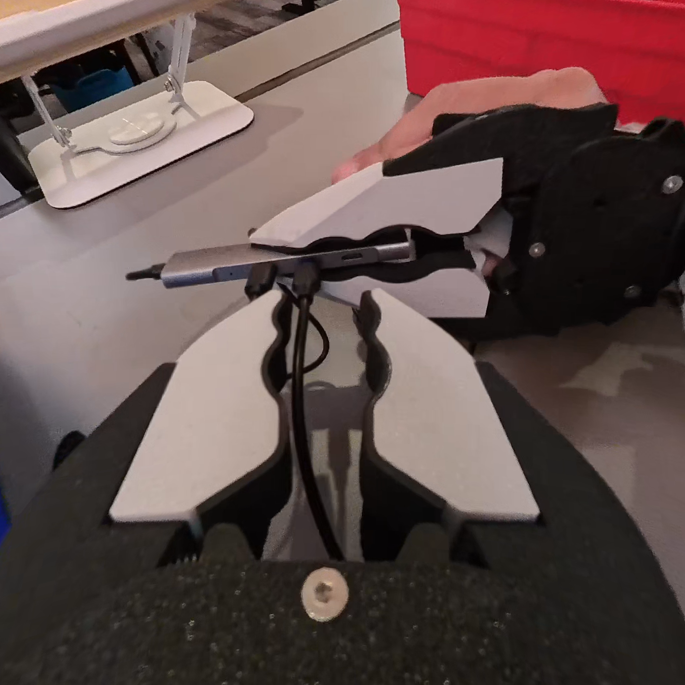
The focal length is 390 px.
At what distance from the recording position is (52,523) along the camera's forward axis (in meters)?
0.06

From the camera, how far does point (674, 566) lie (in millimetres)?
162

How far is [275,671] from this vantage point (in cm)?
4.5

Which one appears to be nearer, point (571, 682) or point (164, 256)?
point (571, 682)

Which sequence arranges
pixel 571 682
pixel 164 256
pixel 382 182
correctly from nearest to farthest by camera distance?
pixel 571 682 < pixel 382 182 < pixel 164 256

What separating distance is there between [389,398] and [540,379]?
0.16 metres

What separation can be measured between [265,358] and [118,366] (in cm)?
19.6

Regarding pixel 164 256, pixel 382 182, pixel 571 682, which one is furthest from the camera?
pixel 164 256

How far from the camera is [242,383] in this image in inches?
3.43

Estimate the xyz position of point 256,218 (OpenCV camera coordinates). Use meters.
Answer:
(-0.072, -0.104, 0.314)

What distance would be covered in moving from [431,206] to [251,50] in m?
0.55

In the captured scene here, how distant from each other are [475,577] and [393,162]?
0.12m

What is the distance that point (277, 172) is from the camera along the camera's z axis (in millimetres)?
348

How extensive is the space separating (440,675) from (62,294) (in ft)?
1.12

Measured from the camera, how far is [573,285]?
5.96 inches

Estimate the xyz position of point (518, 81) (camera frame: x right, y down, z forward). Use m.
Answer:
(0.070, -0.106, 0.152)

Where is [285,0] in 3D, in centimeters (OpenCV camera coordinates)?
(-42.7, -255.5, 274.1)

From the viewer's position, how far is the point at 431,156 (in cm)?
13.0

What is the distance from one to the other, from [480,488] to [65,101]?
2268 millimetres

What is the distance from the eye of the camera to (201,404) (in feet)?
0.27

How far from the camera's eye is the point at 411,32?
34.6 cm

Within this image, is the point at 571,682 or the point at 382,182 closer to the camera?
the point at 571,682

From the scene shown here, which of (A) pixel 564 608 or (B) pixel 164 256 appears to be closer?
(A) pixel 564 608
